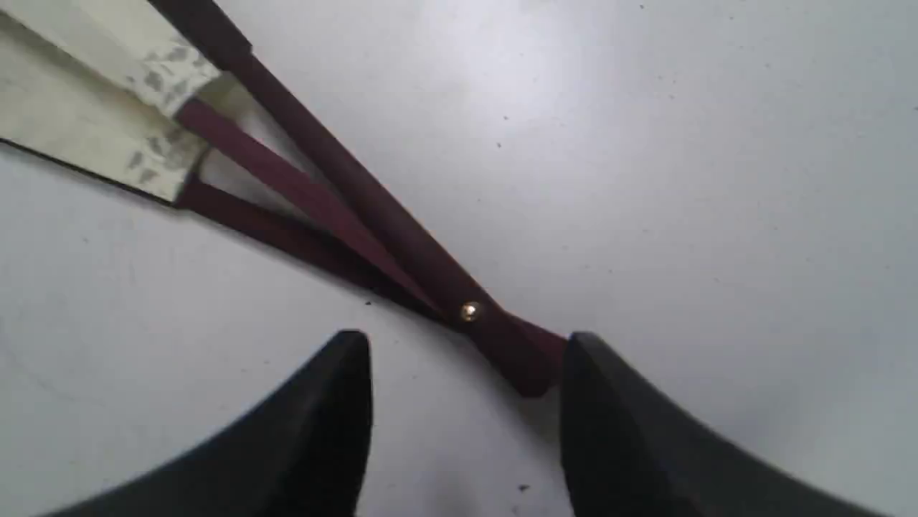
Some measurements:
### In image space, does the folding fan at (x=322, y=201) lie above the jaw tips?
Yes.

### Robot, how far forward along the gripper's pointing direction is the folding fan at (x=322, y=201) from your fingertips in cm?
8.3 centimeters.

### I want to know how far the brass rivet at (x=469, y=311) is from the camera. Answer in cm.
18.3 centimeters.

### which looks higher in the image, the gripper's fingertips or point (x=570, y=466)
The gripper's fingertips.

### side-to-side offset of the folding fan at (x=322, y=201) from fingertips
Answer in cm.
Left 4.3 centimeters.

